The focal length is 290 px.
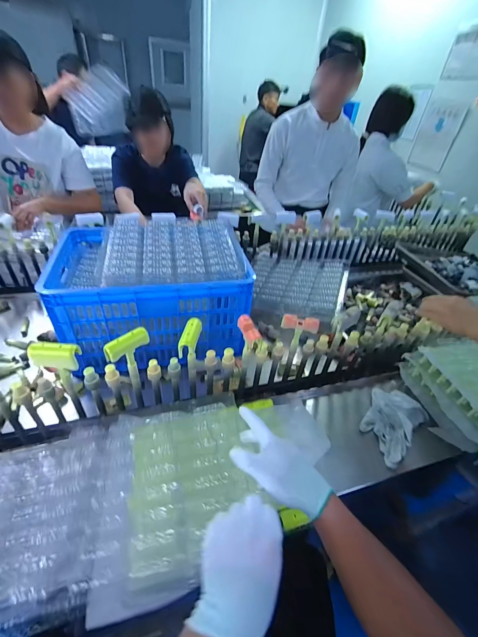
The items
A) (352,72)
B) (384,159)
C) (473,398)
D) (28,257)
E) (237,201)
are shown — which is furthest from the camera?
(237,201)

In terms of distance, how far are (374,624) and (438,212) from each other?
1.878 m

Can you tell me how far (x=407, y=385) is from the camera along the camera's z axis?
2.637 feet

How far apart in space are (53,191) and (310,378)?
1.258 meters

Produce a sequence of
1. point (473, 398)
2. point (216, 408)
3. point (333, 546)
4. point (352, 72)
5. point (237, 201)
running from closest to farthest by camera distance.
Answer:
point (333, 546)
point (216, 408)
point (473, 398)
point (352, 72)
point (237, 201)

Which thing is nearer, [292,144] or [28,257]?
[28,257]

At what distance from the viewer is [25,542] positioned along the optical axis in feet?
1.522

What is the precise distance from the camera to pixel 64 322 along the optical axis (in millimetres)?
666

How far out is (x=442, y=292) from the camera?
3.382 feet

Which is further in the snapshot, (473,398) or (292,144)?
(292,144)

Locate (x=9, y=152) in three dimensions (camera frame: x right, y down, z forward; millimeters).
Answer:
(-883, -639, 1117)

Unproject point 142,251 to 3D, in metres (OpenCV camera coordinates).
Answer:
(-0.249, -0.173, 0.750)

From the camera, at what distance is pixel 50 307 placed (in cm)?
63.4

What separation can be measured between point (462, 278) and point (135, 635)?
1.720m

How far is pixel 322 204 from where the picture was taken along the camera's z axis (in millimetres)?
1506

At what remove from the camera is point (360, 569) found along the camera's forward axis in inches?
14.29

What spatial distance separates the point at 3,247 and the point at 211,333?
754 millimetres

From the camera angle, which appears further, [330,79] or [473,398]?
[330,79]

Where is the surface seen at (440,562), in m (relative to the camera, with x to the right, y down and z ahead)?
(0.641, 0.778, 0.925)

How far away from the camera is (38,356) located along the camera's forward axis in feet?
1.575

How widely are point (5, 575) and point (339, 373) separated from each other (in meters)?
0.770

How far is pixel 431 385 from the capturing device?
74.5cm

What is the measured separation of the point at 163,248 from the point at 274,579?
0.698 m
